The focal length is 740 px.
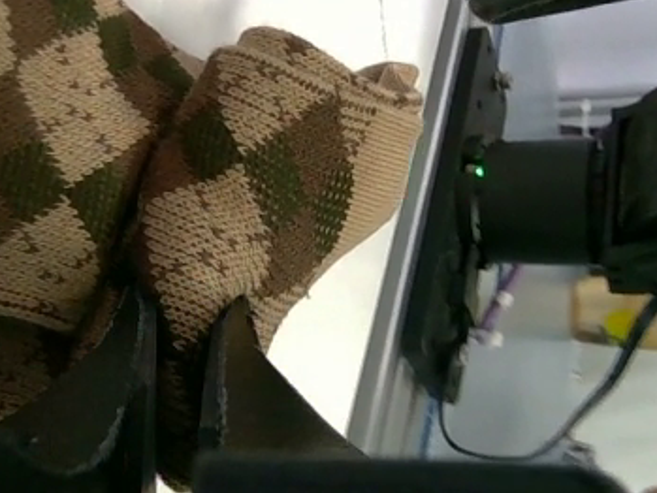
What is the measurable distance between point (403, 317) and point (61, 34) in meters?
0.23

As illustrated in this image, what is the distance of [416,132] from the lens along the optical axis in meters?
0.15

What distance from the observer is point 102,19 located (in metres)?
0.14

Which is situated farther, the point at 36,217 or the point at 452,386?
the point at 452,386

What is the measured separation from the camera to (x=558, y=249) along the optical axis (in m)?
0.36

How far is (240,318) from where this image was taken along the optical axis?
124 millimetres

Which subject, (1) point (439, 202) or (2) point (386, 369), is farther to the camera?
(1) point (439, 202)

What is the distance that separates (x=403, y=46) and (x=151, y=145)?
0.21 metres

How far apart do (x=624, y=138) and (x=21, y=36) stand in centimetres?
29.0

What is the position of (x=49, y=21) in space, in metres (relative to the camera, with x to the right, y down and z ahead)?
(-0.050, -0.041, 0.127)

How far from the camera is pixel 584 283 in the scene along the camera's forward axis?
2.529 ft

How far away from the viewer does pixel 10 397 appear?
0.12 meters

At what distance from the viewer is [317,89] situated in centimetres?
13.9

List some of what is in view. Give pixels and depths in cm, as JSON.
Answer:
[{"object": "socks", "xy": [2, 140], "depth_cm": 11.6}]

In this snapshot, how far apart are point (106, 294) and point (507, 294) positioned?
0.37 meters

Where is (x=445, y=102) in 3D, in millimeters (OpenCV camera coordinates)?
(58, -73, 382)

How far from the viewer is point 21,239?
117mm

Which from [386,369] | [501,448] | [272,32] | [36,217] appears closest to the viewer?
[36,217]
